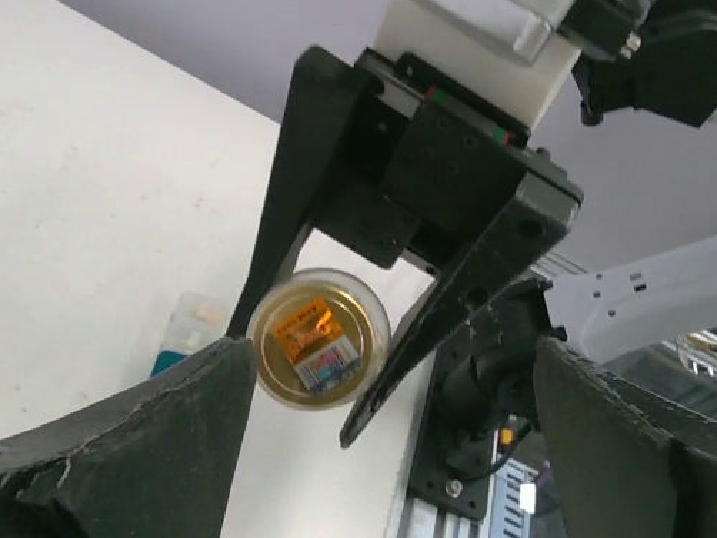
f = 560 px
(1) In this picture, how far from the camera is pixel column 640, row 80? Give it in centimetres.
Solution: 22.3 centimetres
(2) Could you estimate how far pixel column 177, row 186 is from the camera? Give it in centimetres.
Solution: 54.2 centimetres
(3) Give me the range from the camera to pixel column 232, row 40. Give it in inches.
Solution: 26.2 inches
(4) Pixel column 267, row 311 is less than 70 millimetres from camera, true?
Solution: no
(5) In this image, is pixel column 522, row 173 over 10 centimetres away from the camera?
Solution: yes
